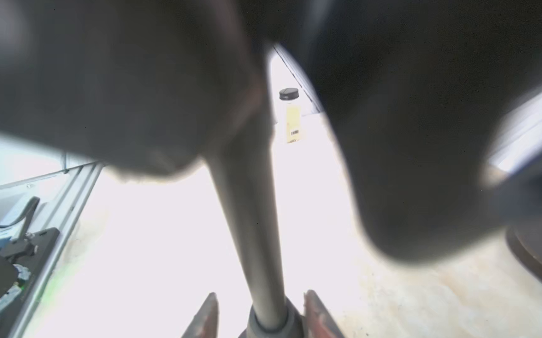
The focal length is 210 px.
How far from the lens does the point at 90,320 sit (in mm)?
224

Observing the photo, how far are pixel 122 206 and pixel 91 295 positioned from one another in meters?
0.156

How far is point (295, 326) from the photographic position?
3.26 inches

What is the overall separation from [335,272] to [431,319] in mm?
94

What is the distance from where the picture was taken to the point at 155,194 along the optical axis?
15.21 inches

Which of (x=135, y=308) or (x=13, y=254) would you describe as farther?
(x=13, y=254)

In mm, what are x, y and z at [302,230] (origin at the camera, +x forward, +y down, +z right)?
(301, 82, 44)

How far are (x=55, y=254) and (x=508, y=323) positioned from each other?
1.794 ft

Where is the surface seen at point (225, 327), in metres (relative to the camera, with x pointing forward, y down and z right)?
(0.212, 0.152, -0.047)

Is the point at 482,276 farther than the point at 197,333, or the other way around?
the point at 482,276

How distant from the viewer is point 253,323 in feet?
0.269

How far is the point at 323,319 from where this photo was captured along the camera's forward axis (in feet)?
0.242

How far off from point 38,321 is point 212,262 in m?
0.200

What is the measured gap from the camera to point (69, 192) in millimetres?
410

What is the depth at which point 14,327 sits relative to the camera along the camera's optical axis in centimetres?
21.7

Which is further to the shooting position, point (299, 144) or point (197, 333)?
point (299, 144)

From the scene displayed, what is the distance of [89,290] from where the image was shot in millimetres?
251

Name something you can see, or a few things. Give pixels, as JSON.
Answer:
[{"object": "grey pole", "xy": [249, 219]}, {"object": "collar", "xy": [272, 328]}]
